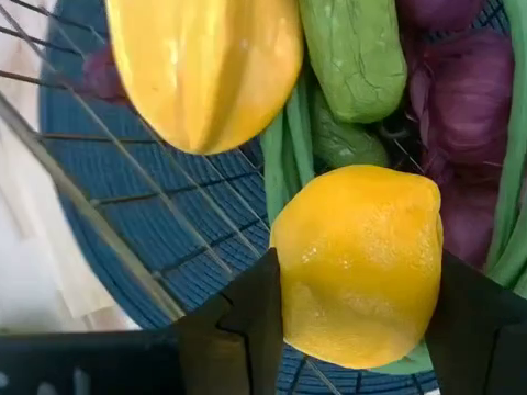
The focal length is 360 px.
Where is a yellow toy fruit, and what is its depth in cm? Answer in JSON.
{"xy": [357, 237], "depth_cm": 8.3}
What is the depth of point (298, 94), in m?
0.164
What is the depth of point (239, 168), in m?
0.231
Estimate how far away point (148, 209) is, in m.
0.238
